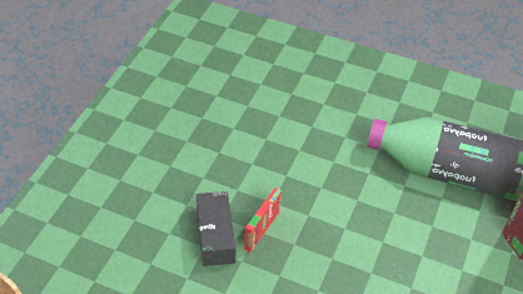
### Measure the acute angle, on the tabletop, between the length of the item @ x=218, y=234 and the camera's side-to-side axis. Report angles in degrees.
Roughly 82 degrees.

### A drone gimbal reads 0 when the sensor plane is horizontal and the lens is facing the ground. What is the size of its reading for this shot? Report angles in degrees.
Roughly 42 degrees.

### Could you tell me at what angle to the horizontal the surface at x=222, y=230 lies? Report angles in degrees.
Roughly 0 degrees.

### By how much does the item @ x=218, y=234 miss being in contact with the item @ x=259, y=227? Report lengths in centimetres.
Roughly 1.0 centimetres.

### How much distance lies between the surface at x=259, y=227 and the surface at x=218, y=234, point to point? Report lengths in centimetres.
Roughly 3.9 centimetres.

